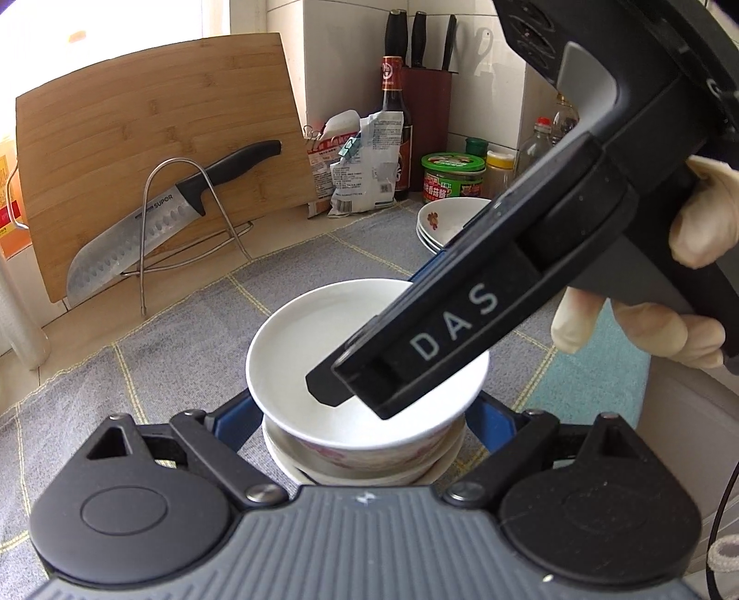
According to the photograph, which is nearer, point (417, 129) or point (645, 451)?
point (645, 451)

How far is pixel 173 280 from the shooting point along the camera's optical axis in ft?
1.212

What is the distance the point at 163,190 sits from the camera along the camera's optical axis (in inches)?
11.95

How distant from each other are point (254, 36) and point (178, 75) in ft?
0.379

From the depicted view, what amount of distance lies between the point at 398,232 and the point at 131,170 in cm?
34.4

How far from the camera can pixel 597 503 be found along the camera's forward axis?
46 mm

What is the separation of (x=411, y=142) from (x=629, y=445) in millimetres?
538

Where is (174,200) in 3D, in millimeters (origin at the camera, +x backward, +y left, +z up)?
(-311, 202, 116)

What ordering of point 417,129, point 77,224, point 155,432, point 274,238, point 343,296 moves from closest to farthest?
point 155,432 → point 343,296 → point 77,224 → point 274,238 → point 417,129

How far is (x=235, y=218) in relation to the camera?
1.205ft

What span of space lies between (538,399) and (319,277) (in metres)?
0.254

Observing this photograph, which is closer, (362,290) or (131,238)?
(362,290)

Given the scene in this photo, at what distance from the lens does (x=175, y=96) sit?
11.40 inches

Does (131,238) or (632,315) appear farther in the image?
(131,238)

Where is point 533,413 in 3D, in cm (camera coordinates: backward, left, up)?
(-10.0, -5.5, -3.4)

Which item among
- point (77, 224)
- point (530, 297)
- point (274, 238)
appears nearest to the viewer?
point (530, 297)

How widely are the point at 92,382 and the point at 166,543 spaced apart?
0.991ft

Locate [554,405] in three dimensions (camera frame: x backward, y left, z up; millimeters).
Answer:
(-240, -153, -77)

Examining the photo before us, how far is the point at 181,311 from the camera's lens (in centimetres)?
32.4

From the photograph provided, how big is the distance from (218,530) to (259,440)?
0.621 ft

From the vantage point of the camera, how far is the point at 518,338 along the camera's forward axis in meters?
0.300

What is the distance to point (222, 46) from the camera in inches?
11.90

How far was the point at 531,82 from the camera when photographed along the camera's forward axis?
1.428 feet
